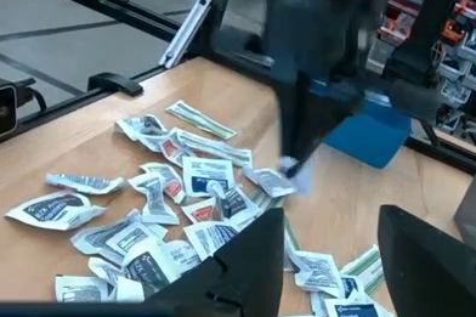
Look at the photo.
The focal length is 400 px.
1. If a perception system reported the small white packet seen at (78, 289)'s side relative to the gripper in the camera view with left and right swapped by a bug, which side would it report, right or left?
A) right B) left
A
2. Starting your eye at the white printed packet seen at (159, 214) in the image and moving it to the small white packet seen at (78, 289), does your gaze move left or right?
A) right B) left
B
